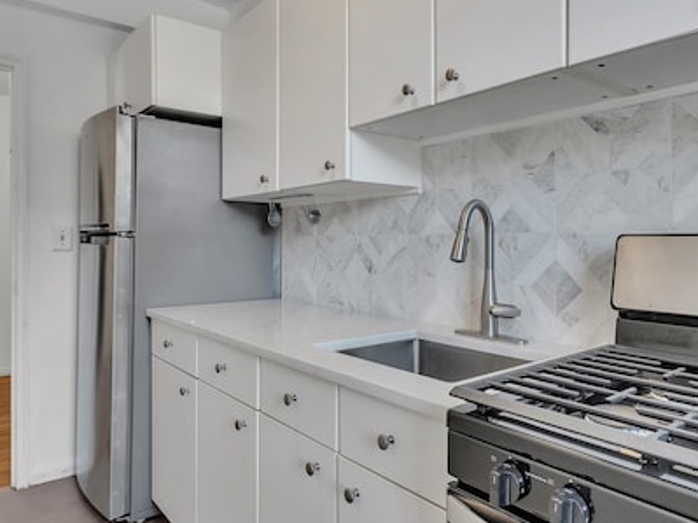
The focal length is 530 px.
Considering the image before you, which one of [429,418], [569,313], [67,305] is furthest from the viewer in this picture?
[67,305]

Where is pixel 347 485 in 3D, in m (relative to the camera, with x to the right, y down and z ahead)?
(0.00, 0.48, 1.16)

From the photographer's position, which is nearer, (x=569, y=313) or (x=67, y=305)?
(x=569, y=313)

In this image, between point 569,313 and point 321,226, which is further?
point 321,226

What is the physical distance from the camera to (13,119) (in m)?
2.59

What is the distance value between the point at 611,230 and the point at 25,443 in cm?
276

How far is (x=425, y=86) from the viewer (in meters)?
1.31

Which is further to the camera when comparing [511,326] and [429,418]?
[511,326]

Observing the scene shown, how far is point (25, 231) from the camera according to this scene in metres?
2.64

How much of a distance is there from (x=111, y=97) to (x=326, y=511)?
7.86ft

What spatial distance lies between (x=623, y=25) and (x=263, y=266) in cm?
201

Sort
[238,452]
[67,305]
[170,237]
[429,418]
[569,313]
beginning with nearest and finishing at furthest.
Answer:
1. [429,418]
2. [569,313]
3. [238,452]
4. [170,237]
5. [67,305]

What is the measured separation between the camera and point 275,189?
2.00 metres

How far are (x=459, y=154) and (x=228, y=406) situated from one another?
1.06 m

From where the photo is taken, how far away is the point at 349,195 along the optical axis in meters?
2.08

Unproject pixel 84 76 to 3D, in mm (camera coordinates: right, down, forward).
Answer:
(-1324, -944, 2775)

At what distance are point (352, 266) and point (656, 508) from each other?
5.43ft

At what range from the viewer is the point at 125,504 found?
226cm

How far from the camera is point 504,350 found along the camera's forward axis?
4.53 ft

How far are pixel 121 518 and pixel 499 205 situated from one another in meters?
1.98

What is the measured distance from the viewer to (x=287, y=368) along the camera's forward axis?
138 centimetres

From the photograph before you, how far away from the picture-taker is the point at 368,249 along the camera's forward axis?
2075 mm

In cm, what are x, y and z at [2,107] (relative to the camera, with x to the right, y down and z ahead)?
(-290, -131, 471)
